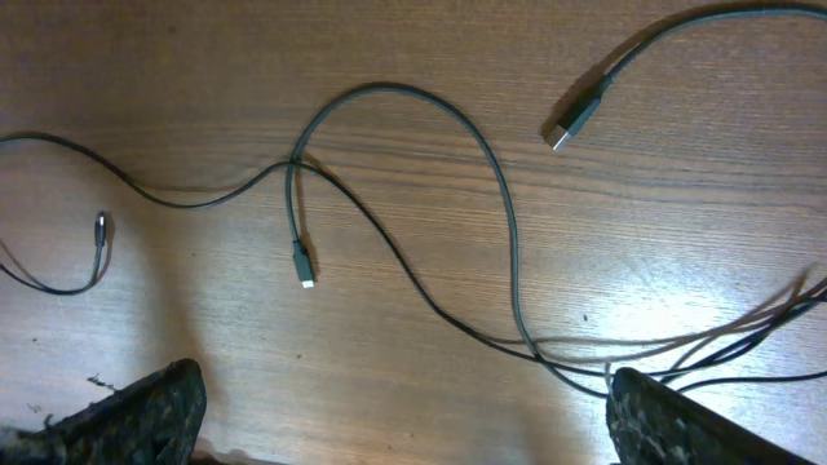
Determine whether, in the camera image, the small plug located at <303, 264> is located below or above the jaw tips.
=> above
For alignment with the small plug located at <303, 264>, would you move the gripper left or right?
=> left
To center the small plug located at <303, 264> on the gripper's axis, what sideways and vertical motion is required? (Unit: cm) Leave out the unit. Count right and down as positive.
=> -8.4, 8.6
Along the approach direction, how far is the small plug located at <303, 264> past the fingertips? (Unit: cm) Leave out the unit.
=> 21.3
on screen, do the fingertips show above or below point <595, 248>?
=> below
